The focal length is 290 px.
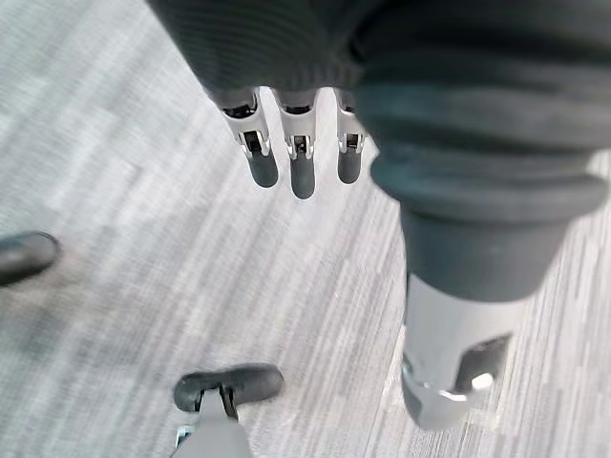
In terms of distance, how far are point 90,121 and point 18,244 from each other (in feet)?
0.744

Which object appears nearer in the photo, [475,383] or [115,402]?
[475,383]

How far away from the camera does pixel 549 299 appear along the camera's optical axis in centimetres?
98.3

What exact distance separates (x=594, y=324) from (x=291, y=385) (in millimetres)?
1283

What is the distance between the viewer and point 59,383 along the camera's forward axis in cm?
44.4

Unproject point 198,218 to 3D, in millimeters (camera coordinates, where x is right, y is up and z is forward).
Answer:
(-213, 32, 533)

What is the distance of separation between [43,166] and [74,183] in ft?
0.165

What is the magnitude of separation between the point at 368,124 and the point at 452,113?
0.017 m

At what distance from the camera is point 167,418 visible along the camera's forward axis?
0.487 m

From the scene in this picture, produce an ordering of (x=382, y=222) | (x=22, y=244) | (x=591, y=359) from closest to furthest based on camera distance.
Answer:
(x=22, y=244) → (x=382, y=222) → (x=591, y=359)

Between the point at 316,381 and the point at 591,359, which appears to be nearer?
the point at 316,381

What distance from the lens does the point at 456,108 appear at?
4.8 cm

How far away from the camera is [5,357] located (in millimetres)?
421

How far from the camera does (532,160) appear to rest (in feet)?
0.165

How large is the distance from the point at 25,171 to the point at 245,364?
1.581 feet

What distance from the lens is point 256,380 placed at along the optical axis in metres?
0.515

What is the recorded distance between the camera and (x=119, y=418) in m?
0.465

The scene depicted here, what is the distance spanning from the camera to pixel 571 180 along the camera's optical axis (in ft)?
0.170

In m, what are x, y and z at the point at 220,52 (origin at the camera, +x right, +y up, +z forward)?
(-0.020, 0.040, 0.063)

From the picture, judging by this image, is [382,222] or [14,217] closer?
[14,217]

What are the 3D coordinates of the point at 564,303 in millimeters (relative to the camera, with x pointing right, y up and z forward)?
(896, -242, 1031)

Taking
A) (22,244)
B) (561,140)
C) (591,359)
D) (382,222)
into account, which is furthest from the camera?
(591,359)

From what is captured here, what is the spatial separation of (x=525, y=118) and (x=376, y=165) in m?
0.026
